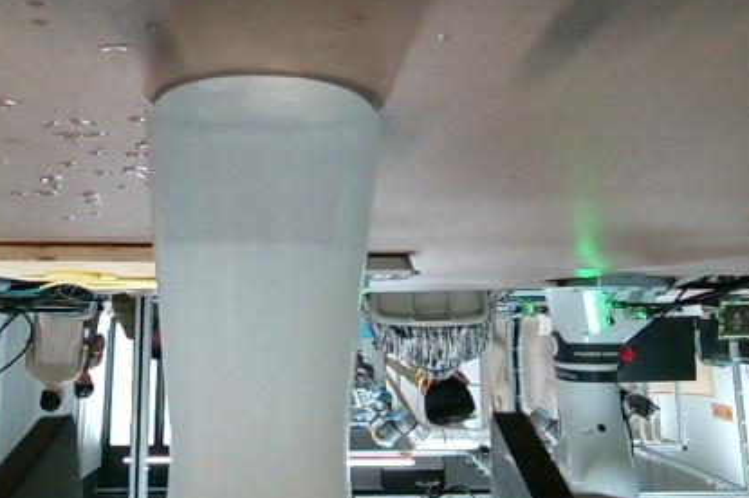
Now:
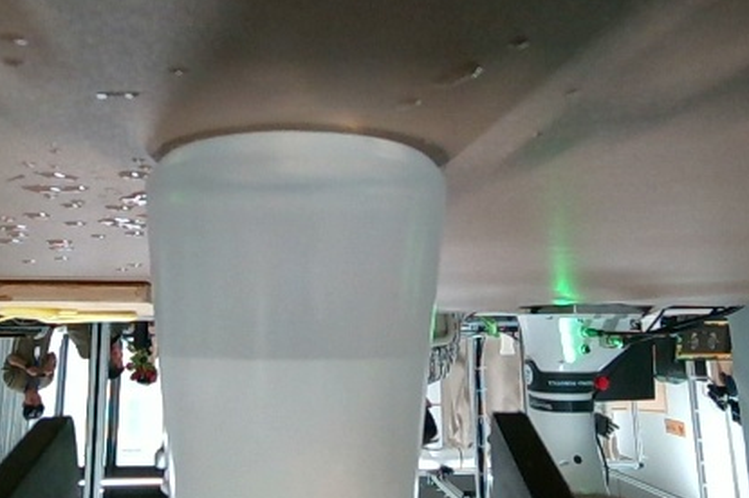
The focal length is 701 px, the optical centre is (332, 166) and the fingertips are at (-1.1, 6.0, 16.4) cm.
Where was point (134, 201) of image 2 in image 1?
[146, 147]
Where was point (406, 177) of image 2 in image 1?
[342, 112]
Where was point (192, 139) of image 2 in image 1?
[176, 85]
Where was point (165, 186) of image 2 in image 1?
[158, 121]
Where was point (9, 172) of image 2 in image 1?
[44, 118]
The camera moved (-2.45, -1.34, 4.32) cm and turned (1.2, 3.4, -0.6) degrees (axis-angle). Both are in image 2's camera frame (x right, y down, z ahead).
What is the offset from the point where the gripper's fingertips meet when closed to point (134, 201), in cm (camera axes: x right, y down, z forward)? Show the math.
Same point in image 1: (146, 147)
Lens distortion: small
Corrected for the turn = (146, 147) rotated by (-1.2, -3.4, 0.6) degrees = (101, 159)
Parallax in y = 159 - 201 = -42 px
Pixels from centre = 159 - 166 = -7 px
Depth = (focal length * move down - pixels from centre * move ahead) / parallax = (701 * (-1.34) - (-7) * 4.32) / (-42) = (-939.34 - (-30.24)) / (-42) = -909.1 / (-42) = 21.6 cm
Right of the camera = (x - centre x) * depth / focal length = (134 - 332) * 21.6 / 701 = -6.1 cm
Down from the camera = (y - centre y) * depth / focal length = (201 - 166) * 21.6 / 701 = 1.1 cm
From the fingertips = (right, down, depth) - fingertips = (-6.1, 1.1, 21.6) - (-1.1, 6.0, 16.4) = (-5.0, -4.9, 5.2) cm
Between the fingers? no
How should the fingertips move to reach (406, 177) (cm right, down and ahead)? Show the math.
Same point in image 1: (342, 112)
Lens distortion: small
Corrected for the turn = (342, 112) rotated by (-1.2, -3.4, 0.6) degrees = (301, 127)
Parallax in x = 301 - 406 = -105 px
Pixels from centre = 301 - 332 = -31 px
Depth = (focal length * move right - pixels from centre * move ahead) / parallax = (701 * (-2.45) - (-31) * 4.32) / (-105) = (-1717.45 - (-133.92)) / (-105) = -1583.53 / (-105) = 15.1 cm
Right of the camera = (x - centre x) * depth / focal length = (406 - 332) * 15.1 / 701 = 1.6 cm
Down from the camera = (y - centre y) * depth / focal length = (177 - 166) * 15.1 / 701 = 0.2 cm
From the fingertips = (right, down, depth) - fingertips = (1.6, 0.2, 15.1) - (-1.1, 6.0, 16.4) = (2.7, -5.8, -1.3) cm
Between the fingers? no
